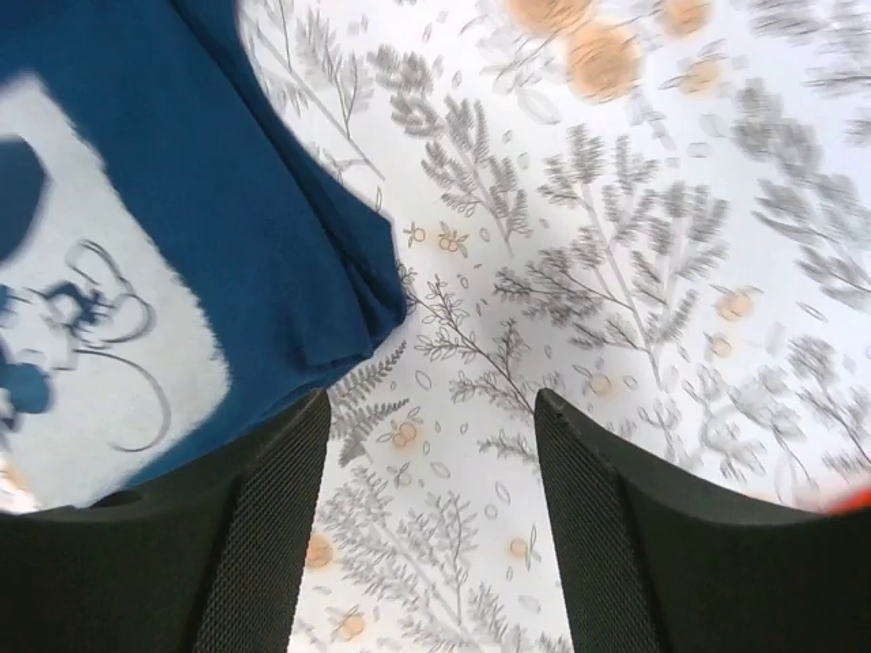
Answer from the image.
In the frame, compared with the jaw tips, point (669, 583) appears lower.
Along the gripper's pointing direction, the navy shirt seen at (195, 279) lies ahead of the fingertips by 9.4 cm.
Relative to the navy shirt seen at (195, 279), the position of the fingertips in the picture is lower.
